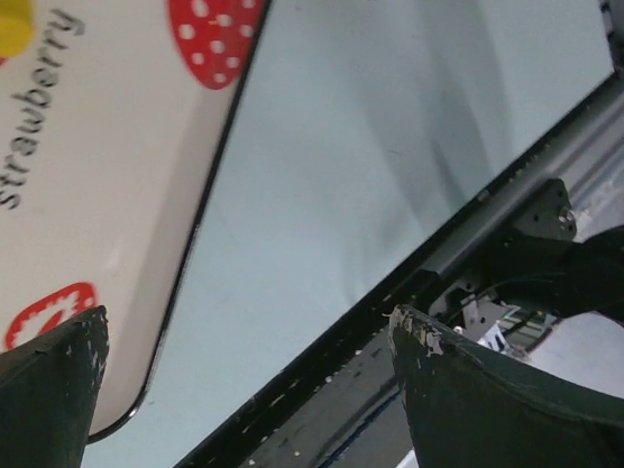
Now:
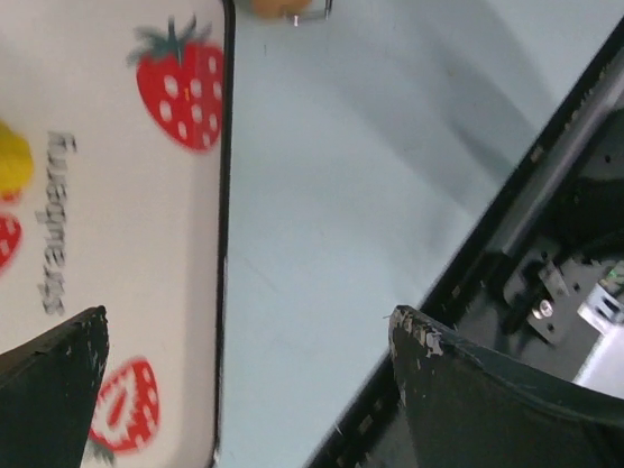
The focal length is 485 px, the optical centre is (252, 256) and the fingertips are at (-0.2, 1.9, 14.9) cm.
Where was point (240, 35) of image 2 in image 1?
out of view
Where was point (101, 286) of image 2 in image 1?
[67, 196]
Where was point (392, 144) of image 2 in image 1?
[380, 143]
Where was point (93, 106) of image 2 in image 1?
out of view
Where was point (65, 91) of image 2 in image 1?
out of view
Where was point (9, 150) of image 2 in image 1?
[14, 8]
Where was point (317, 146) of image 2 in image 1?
[317, 122]
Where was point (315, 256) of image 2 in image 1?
[284, 230]
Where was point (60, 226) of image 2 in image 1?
[38, 114]
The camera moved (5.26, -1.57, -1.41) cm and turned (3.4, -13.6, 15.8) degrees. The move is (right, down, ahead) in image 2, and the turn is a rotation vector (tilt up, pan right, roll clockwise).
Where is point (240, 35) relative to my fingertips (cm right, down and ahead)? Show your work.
In image 1: out of view, so can't triangulate
Depth by eye ≈ 32.3 cm
Right of the camera = (x - centre x) * depth / focal length = (240 - 252) * 32.3 / 485 = -0.8 cm
Down from the camera = (y - centre y) * depth / focal length = (35 - 256) * 32.3 / 485 = -14.7 cm
From the fingertips = (right, down, depth) - fingertips = (-0.8, -14.7, 32.3) - (-0.2, 1.9, 14.9) = (-0.6, -16.6, 17.4) cm
Would closing now pinch that exact spot? no
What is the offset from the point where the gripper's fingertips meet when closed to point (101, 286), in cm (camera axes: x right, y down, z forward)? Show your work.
In image 1: (67, 196)
Lens distortion: small
Corrected for the turn = (67, 196) rotated by (-3.4, 13.6, -15.8) degrees = (184, 262)
Shift in x = 184 - 101 = 83 px
Pixels from centre = 184 - 252 = -68 px
Depth = (focal length * move right - pixels from centre * move ahead) / shift = (485 * 5.26 - (-68) * (-1.41)) / 83 = (2551.1 - 95.88) / 83 = 2455.22 / 83 = 29.6 cm
Right of the camera = (x - centre x) * depth / focal length = (101 - 252) * 29.6 / 485 = -9.2 cm
Down from the camera = (y - centre y) * depth / focal length = (286 - 256) * 29.6 / 485 = 1.8 cm
From the fingertips = (right, down, depth) - fingertips = (-9.2, 1.8, 29.6) - (-0.2, 1.9, 14.9) = (-9.0, -0.1, 14.7) cm
Would closing now pinch that exact spot? no
